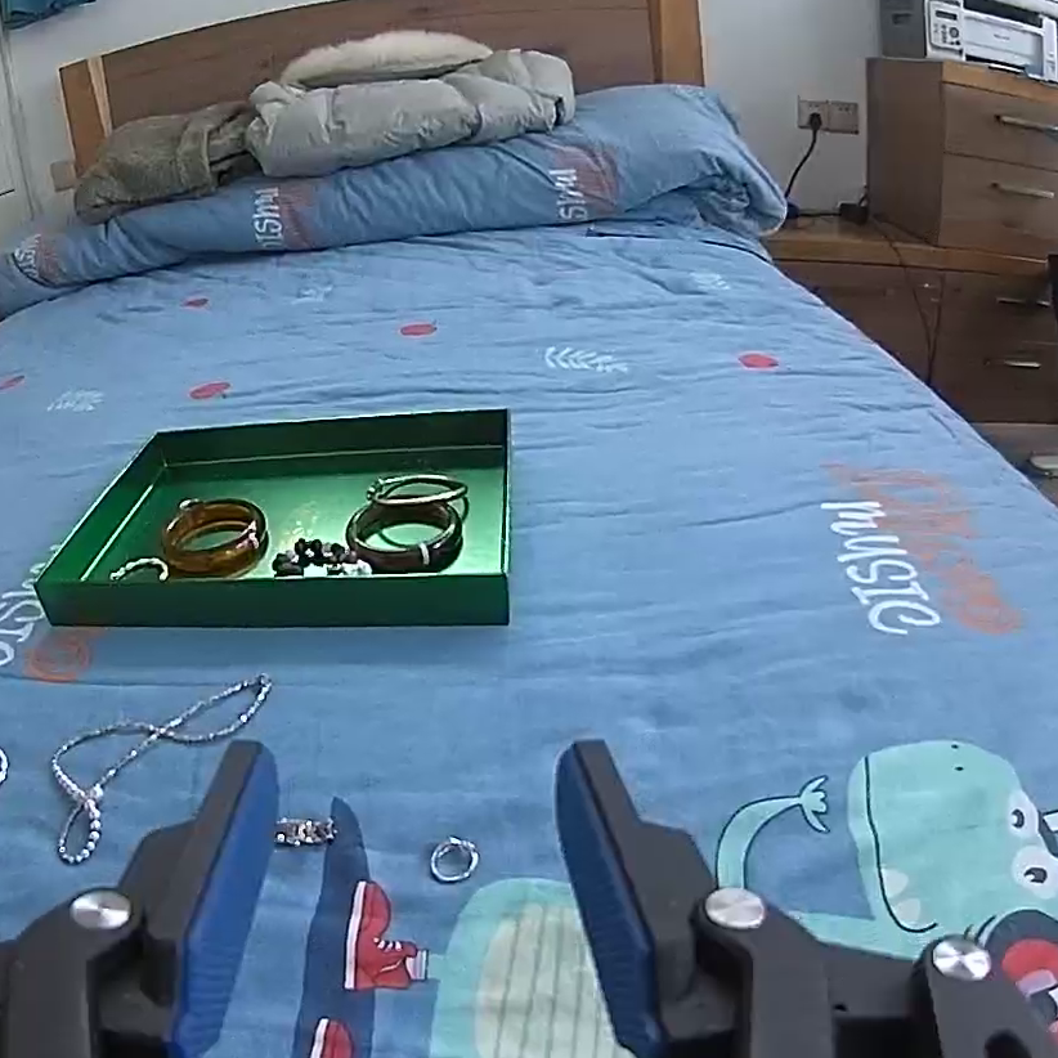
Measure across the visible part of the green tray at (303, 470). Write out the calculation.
Real size ~ 30.5 cm
Edges: (80, 523), (506, 517)
Size in the image = sqrt((506 - 80)**2 + (523 - 517)**2) = 426 px
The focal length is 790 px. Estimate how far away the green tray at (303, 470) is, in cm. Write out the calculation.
Depth = focal length * real size / size in the image = 790 * 30.5 / 426 = 56.6 cm
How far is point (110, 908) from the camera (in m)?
0.075
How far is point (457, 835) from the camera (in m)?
0.324
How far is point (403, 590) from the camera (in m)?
0.433
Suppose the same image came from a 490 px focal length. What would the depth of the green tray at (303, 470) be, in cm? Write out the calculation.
Depth = focal length * real size / size in the image = 490 * 30.5 / 426 = 35.1 cm
